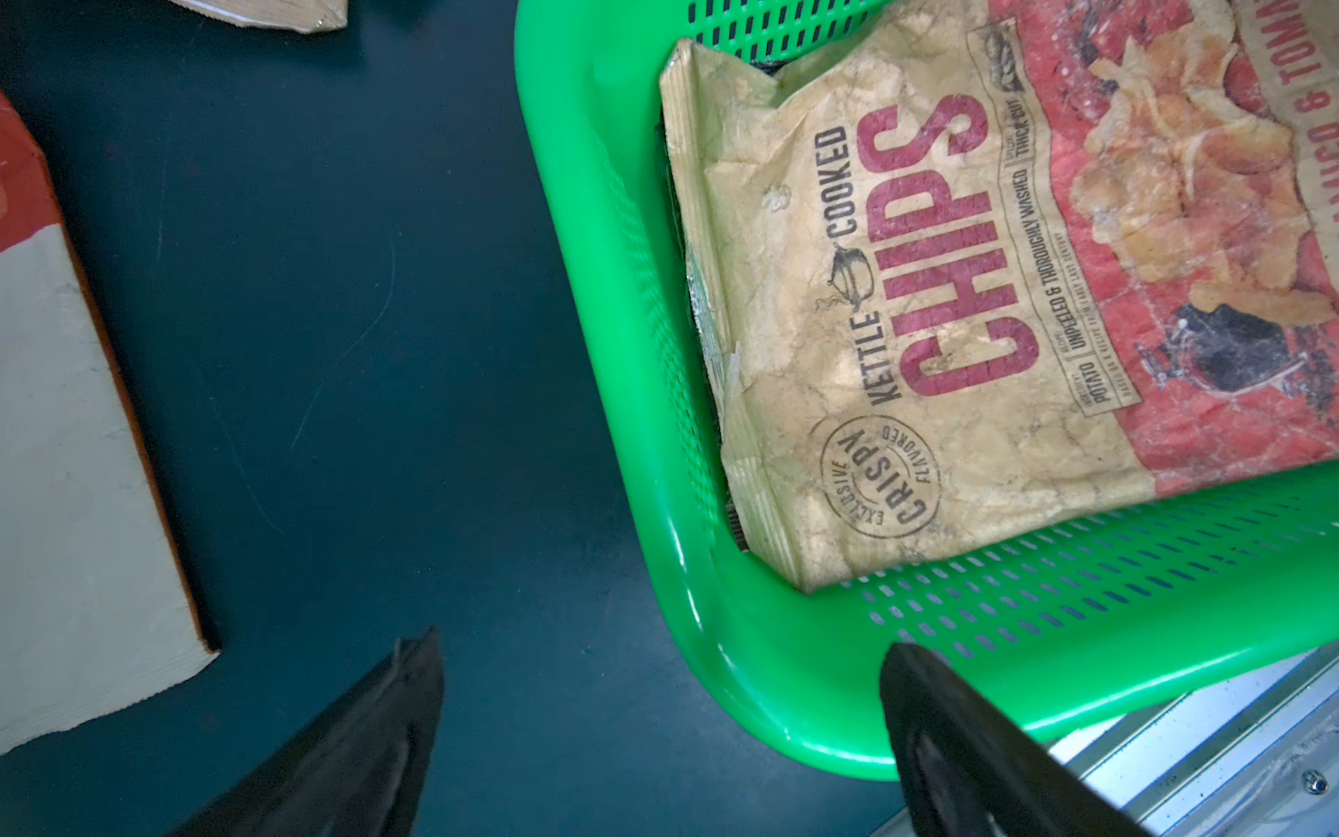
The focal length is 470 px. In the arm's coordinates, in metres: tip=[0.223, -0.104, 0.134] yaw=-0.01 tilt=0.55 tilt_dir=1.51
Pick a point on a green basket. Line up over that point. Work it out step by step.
Green basket: pixel (1095, 617)
Going straight down, the gripper lands at: (660, 618)
Error right in the picture ≈ 0.129 m
Error up in the picture ≈ -0.004 m
Picture right, in the arm's axes = (cos(yaw), sin(yaw)) = (cos(-0.01), sin(-0.01)) = (1.000, -0.010)
Picture up, in the arm's axes = (-sin(yaw), cos(yaw)) = (0.010, 1.000)
Move = error right × picture right + error up × picture up = 0.129 × (1.000, -0.010) + (-0.004) × (0.010, 1.000) = (0.129, -0.005) m
Target = tip + move = (0.223, -0.104) + (0.129, -0.005) = (0.352, -0.109) m
Length of the move = √(0.129² + (-0.005)²) = 0.129 m
Lined up before moving (within 0.02 m)? 0.129 ≥ 0.02, so no
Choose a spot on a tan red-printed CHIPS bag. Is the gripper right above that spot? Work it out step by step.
Tan red-printed CHIPS bag: pixel (1011, 222)
Going straight down, the gripper lands at: (660, 618)
Error right in the picture ≈ 0.134 m
Error up in the picture ≈ 0.122 m
Picture right, in the arm's axes = (cos(yaw), sin(yaw)) = (cos(-0.01), sin(-0.01)) = (1.000, -0.010)
Picture up, in the arm's axes = (-sin(yaw), cos(yaw)) = (0.010, 1.000)
Move = error right × picture right + error up × picture up = 0.134 × (1.000, -0.010) + 0.122 × (0.010, 1.000) = (0.135, 0.121) m
Target = tip + move = (0.223, -0.104) + (0.135, 0.121) = (0.358, 0.017) m
Length of the move = √(0.135² + 0.121²) = 0.181 m
Lined up (within 0.02 m)? 0.181 ≥ 0.02, so no
